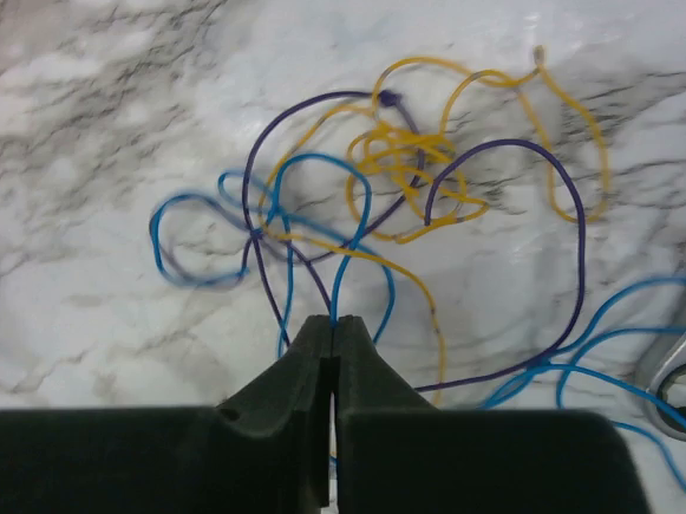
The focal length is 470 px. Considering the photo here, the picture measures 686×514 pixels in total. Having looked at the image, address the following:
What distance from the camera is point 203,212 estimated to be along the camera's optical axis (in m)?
0.178

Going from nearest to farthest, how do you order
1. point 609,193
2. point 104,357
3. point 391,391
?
point 391,391 → point 609,193 → point 104,357

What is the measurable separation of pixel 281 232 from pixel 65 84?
9.8 cm

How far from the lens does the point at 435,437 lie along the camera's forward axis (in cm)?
3.2

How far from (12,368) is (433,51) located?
9.04 inches

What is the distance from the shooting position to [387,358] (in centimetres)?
17.8

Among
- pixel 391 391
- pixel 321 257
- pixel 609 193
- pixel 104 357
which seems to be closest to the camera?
pixel 391 391

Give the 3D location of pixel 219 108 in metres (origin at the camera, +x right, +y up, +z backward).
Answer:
(-0.044, 0.053, -0.166)

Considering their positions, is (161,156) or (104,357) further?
(104,357)

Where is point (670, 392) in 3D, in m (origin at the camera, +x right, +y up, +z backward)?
(0.114, -0.047, -0.156)

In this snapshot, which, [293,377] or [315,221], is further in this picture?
[315,221]

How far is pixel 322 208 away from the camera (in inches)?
6.61

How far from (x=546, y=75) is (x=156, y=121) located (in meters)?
0.135

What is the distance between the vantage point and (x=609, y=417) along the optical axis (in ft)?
0.547

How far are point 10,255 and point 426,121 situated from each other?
0.183 metres

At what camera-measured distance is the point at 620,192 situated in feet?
0.480

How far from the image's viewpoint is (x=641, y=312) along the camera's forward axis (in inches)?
6.08

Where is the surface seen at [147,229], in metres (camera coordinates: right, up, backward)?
(-0.077, 0.011, -0.185)

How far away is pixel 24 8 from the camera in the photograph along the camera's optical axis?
17.1 centimetres

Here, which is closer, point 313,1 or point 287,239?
point 313,1

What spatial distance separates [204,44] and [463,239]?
0.112 meters

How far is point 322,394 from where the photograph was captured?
0.086 metres

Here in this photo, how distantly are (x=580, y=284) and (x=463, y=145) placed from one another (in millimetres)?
62
